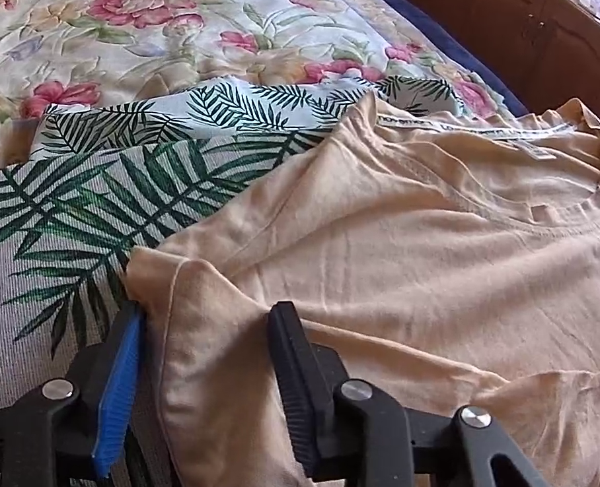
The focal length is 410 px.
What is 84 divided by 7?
84 divided by 7 is 12.
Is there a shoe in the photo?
No, there is no shoe in view.
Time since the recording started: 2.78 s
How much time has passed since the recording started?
2.78 seconds have passed since the recording started.
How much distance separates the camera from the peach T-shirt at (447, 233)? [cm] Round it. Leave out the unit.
16
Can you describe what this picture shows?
A black gripper with a blue pad reaches toward a peach T-shirt lying beside leaf-print fabric on a flower-patterned bed cover.
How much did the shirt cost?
The photo can't tell us what the shirt cost.
